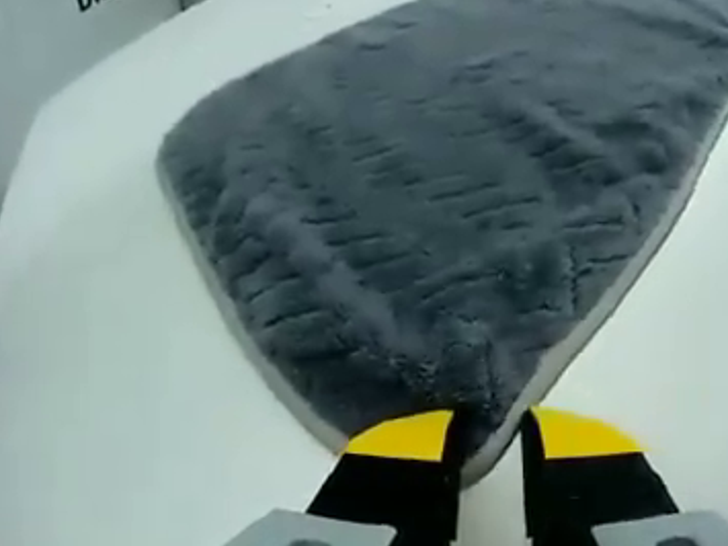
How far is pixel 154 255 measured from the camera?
0.750 feet

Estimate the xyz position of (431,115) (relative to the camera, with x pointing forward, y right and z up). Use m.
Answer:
(0.227, 0.035, 0.086)

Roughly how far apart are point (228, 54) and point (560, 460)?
49.1cm

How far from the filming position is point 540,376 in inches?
5.00

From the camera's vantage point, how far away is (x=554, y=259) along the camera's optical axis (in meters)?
0.15

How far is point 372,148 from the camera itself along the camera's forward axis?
22.0 centimetres

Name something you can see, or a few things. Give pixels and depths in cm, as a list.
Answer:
- grey plush towel [480, 173]: 18.6 cm

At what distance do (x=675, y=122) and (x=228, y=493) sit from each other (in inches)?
10.52

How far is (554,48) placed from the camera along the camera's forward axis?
9.90 inches

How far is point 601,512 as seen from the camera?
6.1cm

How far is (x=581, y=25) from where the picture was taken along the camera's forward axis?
0.886 feet

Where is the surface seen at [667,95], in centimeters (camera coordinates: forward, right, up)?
(19.1, 17.2, 10.3)

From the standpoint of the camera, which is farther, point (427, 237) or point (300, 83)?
point (300, 83)

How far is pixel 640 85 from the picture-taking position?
20.3 cm

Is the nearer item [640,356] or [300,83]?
[640,356]

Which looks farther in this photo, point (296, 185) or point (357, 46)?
point (357, 46)

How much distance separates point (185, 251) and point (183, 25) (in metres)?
0.68

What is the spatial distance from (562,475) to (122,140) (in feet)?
1.43
